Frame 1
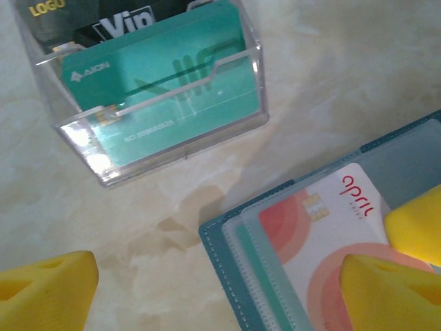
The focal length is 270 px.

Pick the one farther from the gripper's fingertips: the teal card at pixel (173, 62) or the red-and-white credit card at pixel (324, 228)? teal card
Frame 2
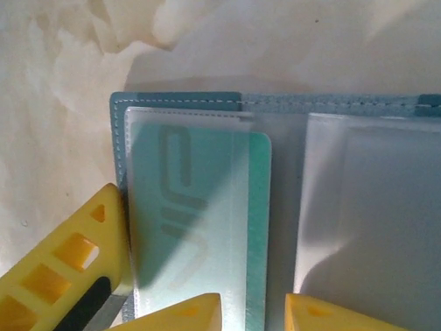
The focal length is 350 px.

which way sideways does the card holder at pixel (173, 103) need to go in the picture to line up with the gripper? right
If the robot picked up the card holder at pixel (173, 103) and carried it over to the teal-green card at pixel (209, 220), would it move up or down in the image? down
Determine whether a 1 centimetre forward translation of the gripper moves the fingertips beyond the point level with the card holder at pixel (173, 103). No
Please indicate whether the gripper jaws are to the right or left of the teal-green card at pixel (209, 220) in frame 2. right
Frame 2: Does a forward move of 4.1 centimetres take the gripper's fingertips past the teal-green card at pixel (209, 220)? Yes
